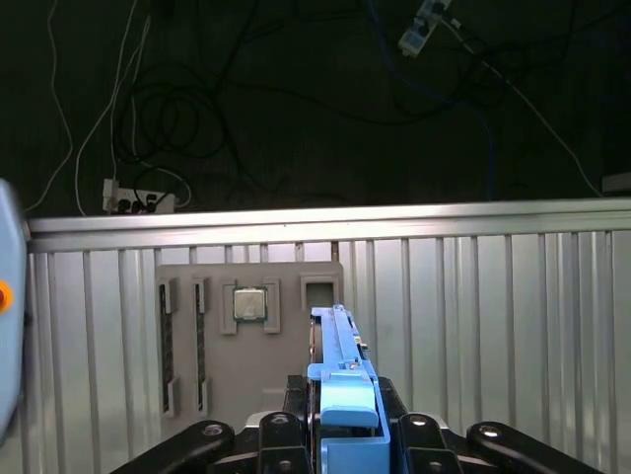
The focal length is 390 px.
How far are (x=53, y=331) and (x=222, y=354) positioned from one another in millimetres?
192

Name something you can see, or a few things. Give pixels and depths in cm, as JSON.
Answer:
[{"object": "floor", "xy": [325, 118], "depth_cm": 126.2}, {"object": "grey tray", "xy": [198, 327], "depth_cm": 41.6}, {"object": "worktop", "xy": [493, 297], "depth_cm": 44.5}, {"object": "disk", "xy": [342, 390], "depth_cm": 12.6}, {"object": "small shiny chip", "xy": [248, 305], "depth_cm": 41.8}]

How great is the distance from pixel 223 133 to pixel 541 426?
113.3 centimetres

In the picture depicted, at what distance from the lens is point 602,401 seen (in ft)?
1.48

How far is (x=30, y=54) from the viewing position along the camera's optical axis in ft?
4.09

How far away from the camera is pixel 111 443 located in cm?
43.6

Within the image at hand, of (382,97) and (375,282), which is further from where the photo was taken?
(382,97)

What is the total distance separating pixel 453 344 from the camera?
444 mm

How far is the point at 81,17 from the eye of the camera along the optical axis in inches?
48.98

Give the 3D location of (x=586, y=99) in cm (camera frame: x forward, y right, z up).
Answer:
(128.8, 90.4, 47.8)

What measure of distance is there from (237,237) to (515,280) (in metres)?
0.32

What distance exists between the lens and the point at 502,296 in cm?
44.5

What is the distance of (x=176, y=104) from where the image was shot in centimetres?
125.1

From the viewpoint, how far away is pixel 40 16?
124.6cm

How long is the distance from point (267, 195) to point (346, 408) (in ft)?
3.85

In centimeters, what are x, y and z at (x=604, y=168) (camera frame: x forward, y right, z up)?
(129.9, 97.5, 24.9)

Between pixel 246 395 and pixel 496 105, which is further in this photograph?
pixel 496 105
